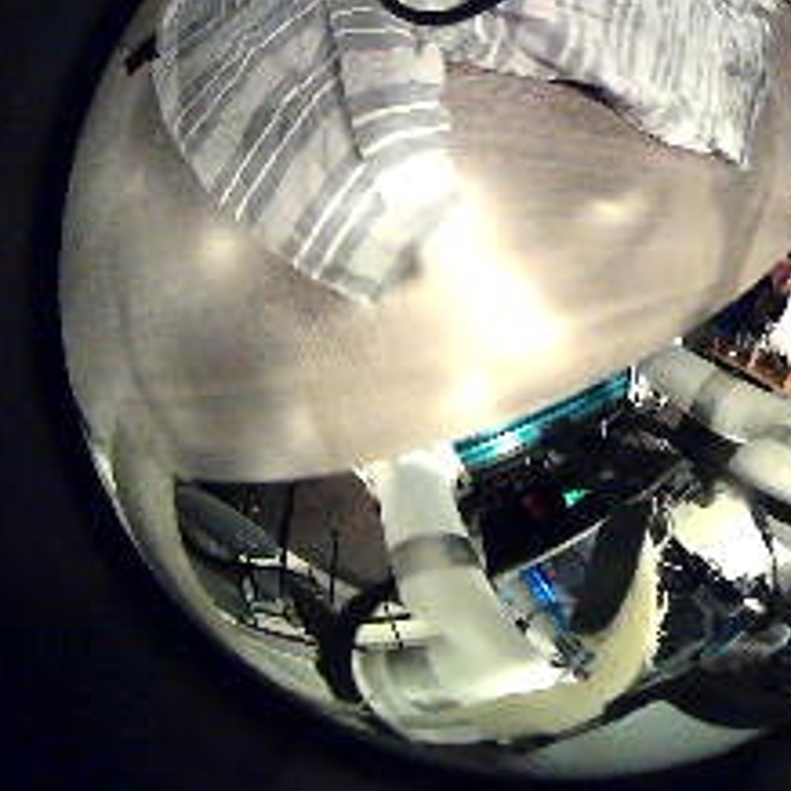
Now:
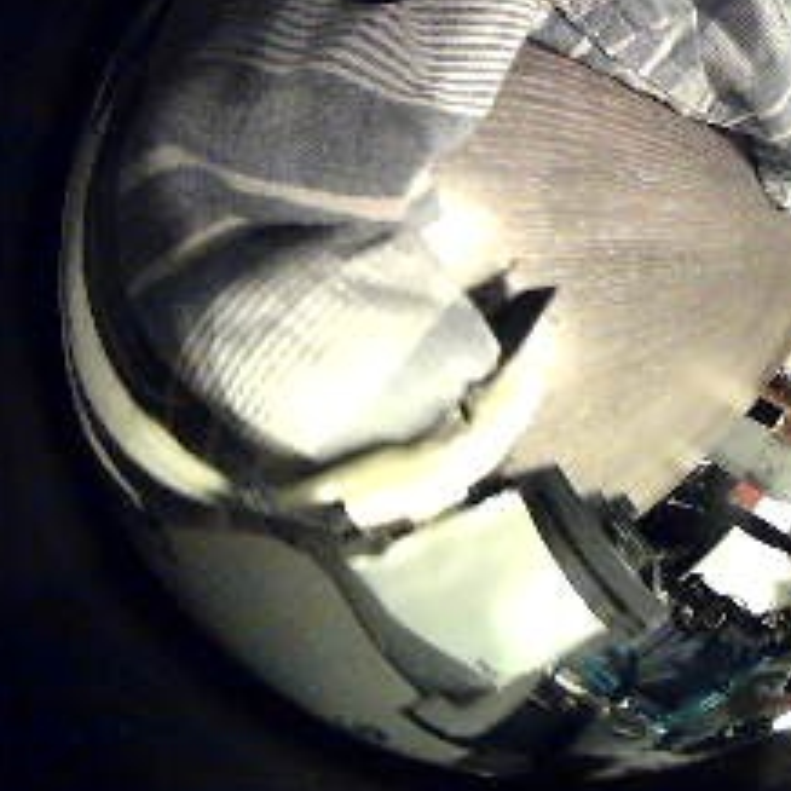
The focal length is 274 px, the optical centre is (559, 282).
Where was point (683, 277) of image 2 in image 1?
[523, 160]
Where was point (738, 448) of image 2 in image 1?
[682, 377]
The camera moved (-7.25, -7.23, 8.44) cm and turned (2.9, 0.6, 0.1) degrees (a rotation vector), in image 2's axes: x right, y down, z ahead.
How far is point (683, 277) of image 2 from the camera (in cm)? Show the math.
Same point in image 1: (523, 160)
Lens distortion: small
Corrected for the turn = (523, 160) rotated by (-2.9, -0.6, -0.1) degrees = (521, 176)
Shift in x = 521 - 683 = -162 px
Pixels from centre = 521 - 559 = -38 px
Depth = (focal length * move right - pixels from centre * move ahead) / shift = (274 * (-7.25) - (-38) * 8.44) / (-162) = (-1986.5 - (-320.72)) / (-162) = -1665.78 / (-162) = 10.3 cm
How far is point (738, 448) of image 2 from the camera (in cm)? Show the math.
Same point in image 1: (682, 377)
Lens distortion: too large to triangulate
Estimated depth: about 32.7 cm
